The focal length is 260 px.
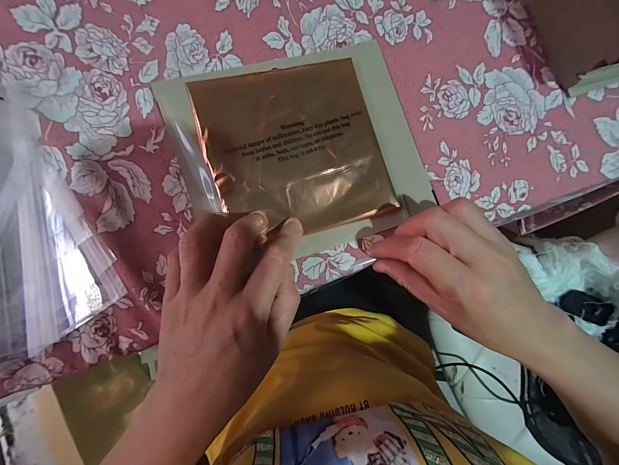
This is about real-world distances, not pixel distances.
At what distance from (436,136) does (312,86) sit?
11.6 centimetres

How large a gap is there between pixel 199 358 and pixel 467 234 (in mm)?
180

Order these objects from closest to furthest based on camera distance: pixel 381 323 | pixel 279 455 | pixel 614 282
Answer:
pixel 279 455 < pixel 381 323 < pixel 614 282

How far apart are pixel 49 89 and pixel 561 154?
1.433 ft

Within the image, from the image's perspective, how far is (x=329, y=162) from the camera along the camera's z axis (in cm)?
21.2

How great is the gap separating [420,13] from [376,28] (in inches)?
1.76

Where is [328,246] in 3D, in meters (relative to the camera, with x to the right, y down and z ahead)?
(0.015, 0.011, 0.214)

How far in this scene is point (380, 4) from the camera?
0.24m

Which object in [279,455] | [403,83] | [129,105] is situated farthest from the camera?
[403,83]

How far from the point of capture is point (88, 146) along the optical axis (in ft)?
0.67

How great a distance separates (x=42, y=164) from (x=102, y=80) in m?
0.08

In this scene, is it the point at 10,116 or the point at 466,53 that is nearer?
the point at 10,116

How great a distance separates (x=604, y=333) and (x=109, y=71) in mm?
923

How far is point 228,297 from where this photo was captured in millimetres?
158

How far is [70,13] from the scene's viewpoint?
8.42 inches

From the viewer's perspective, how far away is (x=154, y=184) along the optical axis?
0.21 meters

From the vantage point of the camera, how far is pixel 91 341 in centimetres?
18.8

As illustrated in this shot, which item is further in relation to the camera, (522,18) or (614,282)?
(614,282)

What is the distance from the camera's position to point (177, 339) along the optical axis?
6.37 inches

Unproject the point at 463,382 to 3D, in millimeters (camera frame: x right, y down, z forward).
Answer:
(322, 314, 548)

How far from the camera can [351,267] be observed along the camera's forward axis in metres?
0.21

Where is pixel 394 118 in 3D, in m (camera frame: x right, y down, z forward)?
(0.074, -0.099, 0.227)

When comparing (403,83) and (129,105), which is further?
(403,83)
